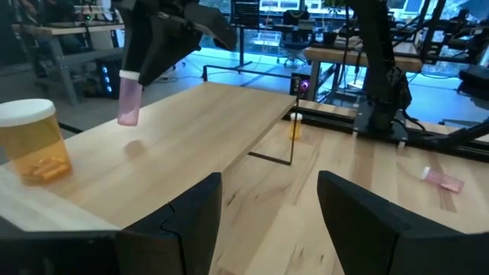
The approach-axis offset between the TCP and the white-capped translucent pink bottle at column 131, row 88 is 18.5 cm.
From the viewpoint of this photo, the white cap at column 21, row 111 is 19.4 cm away.
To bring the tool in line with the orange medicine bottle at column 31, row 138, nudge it left.
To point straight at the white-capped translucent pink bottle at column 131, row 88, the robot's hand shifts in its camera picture up.
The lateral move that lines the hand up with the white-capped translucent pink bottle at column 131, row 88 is 14.1 cm to the left.
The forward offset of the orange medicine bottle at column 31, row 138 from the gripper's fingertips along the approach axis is 9.2 cm.
